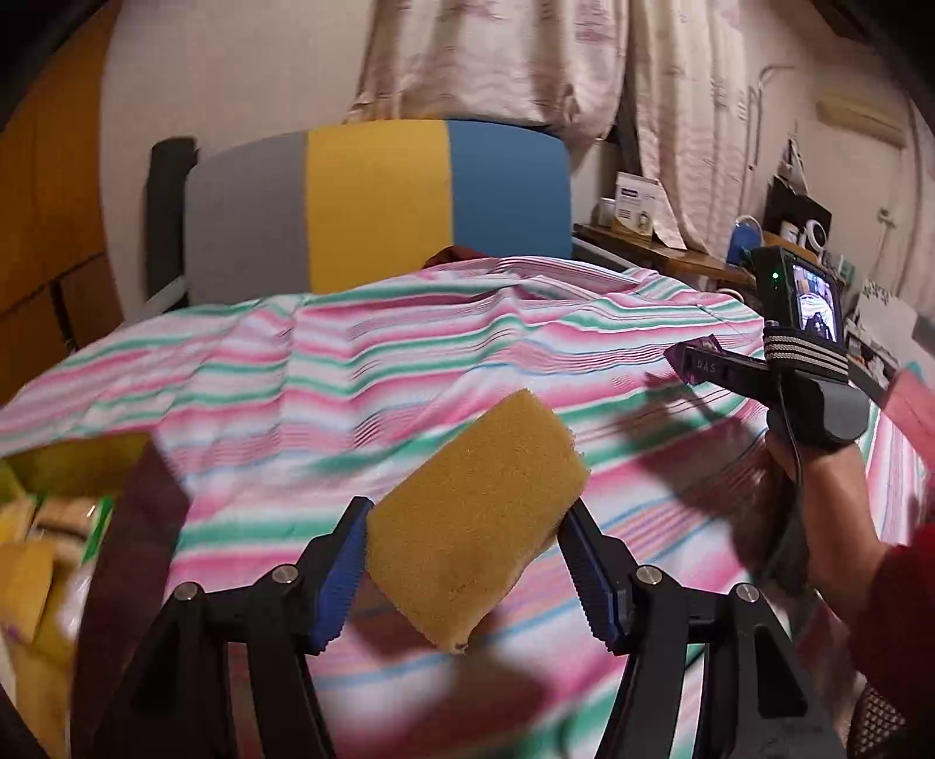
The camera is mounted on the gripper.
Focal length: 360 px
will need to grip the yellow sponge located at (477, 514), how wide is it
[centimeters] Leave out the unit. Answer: 4.8
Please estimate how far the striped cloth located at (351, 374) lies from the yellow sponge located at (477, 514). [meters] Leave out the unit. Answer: 0.231
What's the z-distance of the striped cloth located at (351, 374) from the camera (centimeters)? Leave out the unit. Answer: 30.5
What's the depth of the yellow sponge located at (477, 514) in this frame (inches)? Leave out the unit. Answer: 4.2
